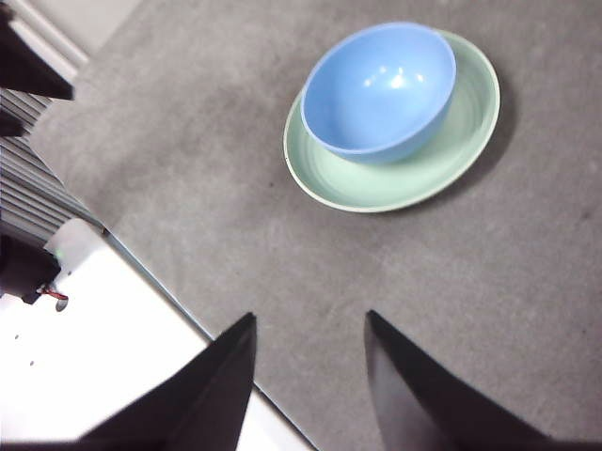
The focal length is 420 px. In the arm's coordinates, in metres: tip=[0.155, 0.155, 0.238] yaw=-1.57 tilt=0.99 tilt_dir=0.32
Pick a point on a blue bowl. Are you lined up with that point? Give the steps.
Blue bowl: pixel (377, 94)
Where the gripper would land, going straight down: (443, 416)
Gap right in the image ≈ -0.013 m
Gap up in the image ≈ 0.288 m
Image right, in the arm's axes = (cos(yaw), sin(yaw)) = (cos(-1.57), sin(-1.57)) = (0.001, -1.000)
Image up, in the arm's axes = (-sin(yaw), cos(yaw)) = (1.000, 0.001)
Move = gap right × image right + gap up × image up = -0.013 × (0.001, -1.000) + 0.288 × (1.000, 0.001) = (0.288, 0.013) m
Goal = tip + move = (0.155, 0.155) + (0.288, 0.013) = (0.443, 0.168) m
Distance to move = √(0.288² + 0.013²) = 0.288 m
Lined up (within 0.02 m)? 0.288 ≥ 0.02, so no
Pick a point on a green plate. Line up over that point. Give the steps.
Green plate: pixel (345, 185)
Where the gripper would land, going straight down: (443, 416)
Gap right in the image ≈ -0.057 m
Gap up in the image ≈ 0.202 m
Image right, in the arm's axes = (cos(yaw), sin(yaw)) = (cos(-1.57), sin(-1.57)) = (0.001, -1.000)
Image up, in the arm's axes = (-sin(yaw), cos(yaw)) = (1.000, 0.001)
Move = gap right × image right + gap up × image up = -0.057 × (0.001, -1.000) + 0.202 × (1.000, 0.001) = (0.202, 0.057) m
Goal = tip + move = (0.155, 0.155) + (0.202, 0.057) = (0.357, 0.212) m
Distance to move = √(0.202² + 0.057²) = 0.210 m
Already lined up (within 0.02 m)? 0.210 ≥ 0.02, so no
